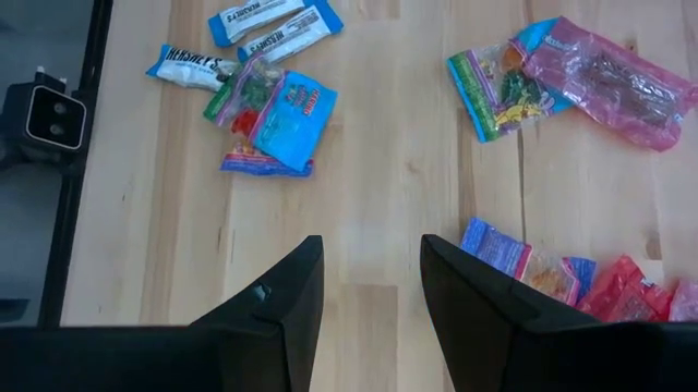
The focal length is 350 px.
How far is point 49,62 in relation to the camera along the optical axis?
1.096 feet

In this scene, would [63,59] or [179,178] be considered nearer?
[179,178]

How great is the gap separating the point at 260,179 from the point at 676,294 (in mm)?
298

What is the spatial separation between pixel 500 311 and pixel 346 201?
21.0cm

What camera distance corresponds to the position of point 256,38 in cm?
30.6

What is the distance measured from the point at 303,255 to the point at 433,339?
0.632 ft

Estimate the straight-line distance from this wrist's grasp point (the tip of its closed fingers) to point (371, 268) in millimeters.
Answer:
155

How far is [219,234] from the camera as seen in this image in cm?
28.1

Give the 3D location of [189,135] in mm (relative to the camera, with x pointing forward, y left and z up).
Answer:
(301, 135, 51)

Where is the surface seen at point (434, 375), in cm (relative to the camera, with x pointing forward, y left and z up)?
(24.1, -5.9, -12.3)

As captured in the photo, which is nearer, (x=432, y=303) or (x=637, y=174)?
(x=432, y=303)

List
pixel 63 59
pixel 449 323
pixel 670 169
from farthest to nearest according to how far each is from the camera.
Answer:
pixel 63 59 > pixel 670 169 > pixel 449 323

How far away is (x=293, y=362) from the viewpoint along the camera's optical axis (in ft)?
0.21

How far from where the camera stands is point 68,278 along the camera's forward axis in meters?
0.29

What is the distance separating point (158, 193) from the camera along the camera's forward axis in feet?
0.97

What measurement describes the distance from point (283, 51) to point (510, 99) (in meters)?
0.18

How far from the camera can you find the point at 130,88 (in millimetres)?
318

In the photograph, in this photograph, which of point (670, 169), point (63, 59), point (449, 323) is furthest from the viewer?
point (63, 59)

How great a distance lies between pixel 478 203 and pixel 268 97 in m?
0.18

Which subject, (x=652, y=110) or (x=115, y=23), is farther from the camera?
(x=115, y=23)

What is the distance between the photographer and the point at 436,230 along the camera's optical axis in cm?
25.8

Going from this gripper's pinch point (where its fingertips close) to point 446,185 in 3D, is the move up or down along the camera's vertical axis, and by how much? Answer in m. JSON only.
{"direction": "up", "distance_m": 0.025}

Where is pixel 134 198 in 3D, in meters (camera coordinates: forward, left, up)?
(0.298, 0.180, -0.003)

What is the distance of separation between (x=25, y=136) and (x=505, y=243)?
1.178 ft

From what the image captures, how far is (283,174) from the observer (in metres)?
0.27

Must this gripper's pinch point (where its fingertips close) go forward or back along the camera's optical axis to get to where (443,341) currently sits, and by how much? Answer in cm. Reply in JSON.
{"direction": "back", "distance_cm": 1.9}

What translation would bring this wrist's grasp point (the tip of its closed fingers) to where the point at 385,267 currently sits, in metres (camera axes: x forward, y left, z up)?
(0.150, -0.017, -0.034)
